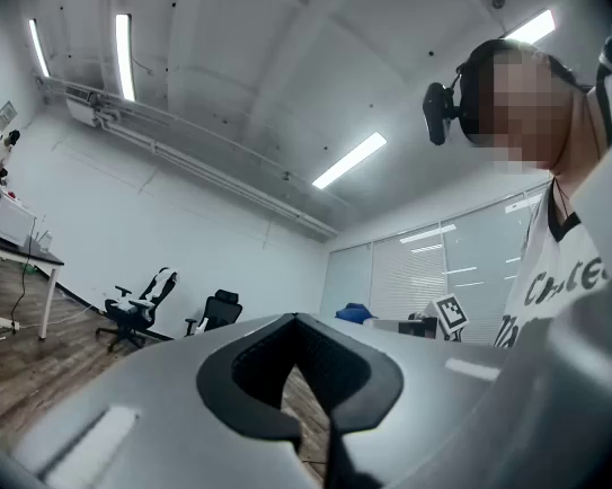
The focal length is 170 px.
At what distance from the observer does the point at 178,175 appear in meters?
2.491

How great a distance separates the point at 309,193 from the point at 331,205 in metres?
0.590

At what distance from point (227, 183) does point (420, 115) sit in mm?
3219

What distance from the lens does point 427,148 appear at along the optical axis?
213.8cm

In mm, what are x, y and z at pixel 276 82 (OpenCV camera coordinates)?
(-391, -2339, 1807)

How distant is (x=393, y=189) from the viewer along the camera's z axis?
2700 millimetres

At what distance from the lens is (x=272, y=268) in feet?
10.485

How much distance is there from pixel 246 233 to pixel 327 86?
278.1cm

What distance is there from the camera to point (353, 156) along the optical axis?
1.884 meters

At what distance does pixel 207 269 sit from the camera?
2.557 meters

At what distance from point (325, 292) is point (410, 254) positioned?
1801mm

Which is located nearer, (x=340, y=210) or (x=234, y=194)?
(x=234, y=194)

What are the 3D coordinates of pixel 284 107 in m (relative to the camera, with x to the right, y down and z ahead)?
(-0.313, -2.166, 2.177)

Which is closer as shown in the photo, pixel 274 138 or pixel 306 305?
pixel 274 138

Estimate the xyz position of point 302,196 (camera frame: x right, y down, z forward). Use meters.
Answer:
(-0.071, -1.071, 3.675)

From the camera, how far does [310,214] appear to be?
369.7 centimetres

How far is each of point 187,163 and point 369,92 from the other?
117.44 inches

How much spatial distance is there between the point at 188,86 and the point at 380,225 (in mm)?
4100

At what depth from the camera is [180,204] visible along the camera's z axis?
2.458 metres

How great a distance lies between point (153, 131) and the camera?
2061 mm

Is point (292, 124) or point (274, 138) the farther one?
point (274, 138)
